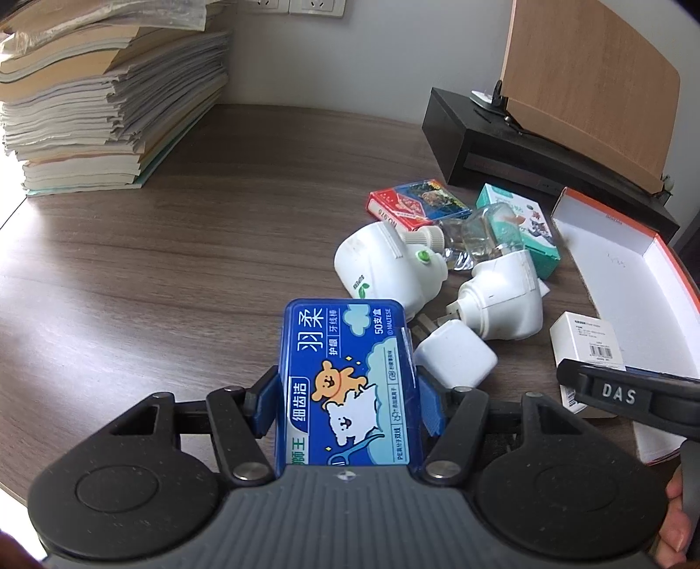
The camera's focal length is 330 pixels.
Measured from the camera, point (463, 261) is 25.0cm away.
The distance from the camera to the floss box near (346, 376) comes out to 13.0cm.
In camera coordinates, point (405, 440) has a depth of 11.6cm.
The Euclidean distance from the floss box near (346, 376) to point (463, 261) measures 16.4cm.
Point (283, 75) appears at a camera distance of 43.4cm.
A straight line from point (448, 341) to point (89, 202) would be 36.6cm long.
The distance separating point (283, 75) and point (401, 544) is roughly 57.3cm.
